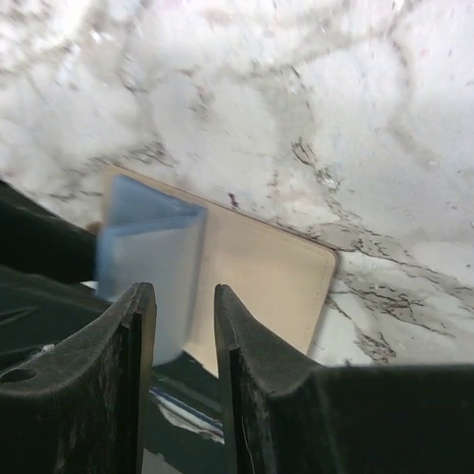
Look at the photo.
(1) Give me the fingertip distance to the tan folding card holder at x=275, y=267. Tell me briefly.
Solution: About 8.8 cm from the tan folding card holder at x=275, y=267.
